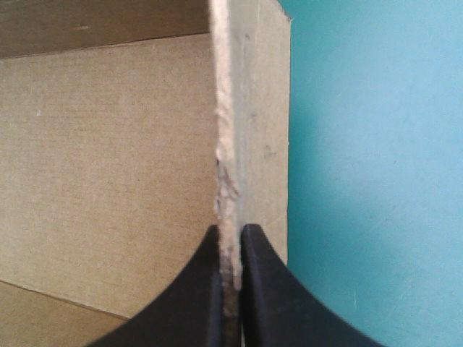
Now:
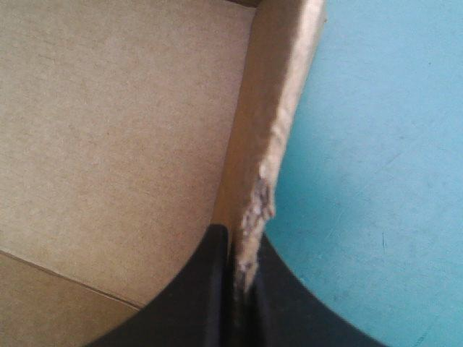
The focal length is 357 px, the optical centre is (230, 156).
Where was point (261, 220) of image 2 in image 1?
moved
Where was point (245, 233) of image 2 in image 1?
moved
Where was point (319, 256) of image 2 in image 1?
hidden
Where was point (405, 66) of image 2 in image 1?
[376, 159]
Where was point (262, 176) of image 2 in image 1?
moved
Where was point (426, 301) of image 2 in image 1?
out of view
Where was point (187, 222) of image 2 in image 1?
hidden
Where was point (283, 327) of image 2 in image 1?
on the gripper
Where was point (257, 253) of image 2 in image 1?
on the gripper
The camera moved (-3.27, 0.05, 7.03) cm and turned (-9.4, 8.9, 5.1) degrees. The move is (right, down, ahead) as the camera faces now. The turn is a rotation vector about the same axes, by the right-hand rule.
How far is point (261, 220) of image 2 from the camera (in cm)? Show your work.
In image 1: it moved, so can't triangulate
Depth by eye ≈ 10.2 cm
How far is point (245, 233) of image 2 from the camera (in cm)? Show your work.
In image 1: it moved, so can't triangulate
Depth by eye ≈ 10.1 cm
